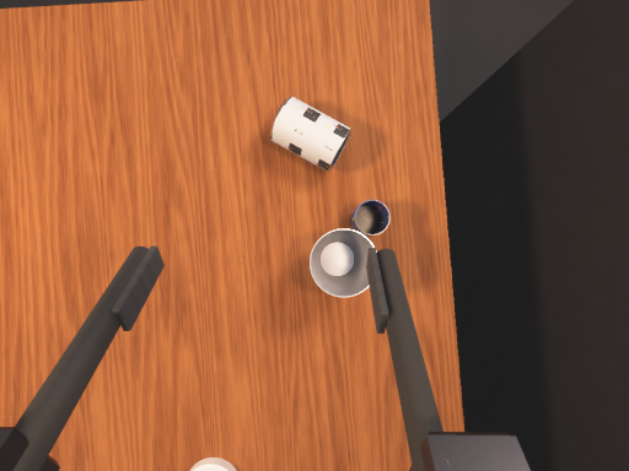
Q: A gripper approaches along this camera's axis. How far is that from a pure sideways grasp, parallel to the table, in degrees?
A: 88 degrees
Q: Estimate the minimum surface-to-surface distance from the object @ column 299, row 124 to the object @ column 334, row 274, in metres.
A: 0.098 m
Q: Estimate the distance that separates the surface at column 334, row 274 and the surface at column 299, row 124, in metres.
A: 0.242 m
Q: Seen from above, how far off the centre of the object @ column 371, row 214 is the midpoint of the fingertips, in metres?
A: 0.120 m
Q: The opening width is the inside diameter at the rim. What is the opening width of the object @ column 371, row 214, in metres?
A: 0.049 m
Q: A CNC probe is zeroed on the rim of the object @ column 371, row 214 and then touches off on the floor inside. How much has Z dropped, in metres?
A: 0.059 m
